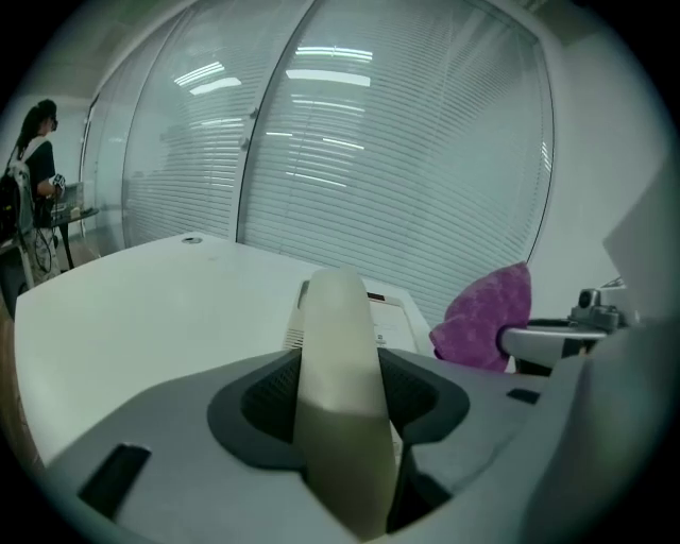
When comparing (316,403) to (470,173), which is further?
(470,173)

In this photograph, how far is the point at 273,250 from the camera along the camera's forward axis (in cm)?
52.3

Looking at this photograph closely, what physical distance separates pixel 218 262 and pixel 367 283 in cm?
41.0

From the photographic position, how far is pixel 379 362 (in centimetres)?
8.7

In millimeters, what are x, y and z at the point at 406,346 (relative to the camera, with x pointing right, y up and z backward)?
(82, -94, -179)

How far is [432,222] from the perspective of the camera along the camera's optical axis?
43.6cm

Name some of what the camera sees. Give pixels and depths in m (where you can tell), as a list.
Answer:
- person [37, 171]
- handset [338, 361]: 0.083 m

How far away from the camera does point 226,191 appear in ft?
1.45

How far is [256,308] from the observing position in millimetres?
244

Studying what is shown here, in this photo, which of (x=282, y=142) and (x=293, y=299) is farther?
(x=282, y=142)

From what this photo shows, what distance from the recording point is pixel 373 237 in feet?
1.56

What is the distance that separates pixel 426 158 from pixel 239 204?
1.945ft

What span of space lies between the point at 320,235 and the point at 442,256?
0.40 meters

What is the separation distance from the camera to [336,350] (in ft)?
0.28

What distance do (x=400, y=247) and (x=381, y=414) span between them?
0.46 m

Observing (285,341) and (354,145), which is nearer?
(285,341)

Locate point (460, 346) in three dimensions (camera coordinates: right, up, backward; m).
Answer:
(0.113, -0.071, -0.121)

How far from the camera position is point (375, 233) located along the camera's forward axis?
0.47 meters
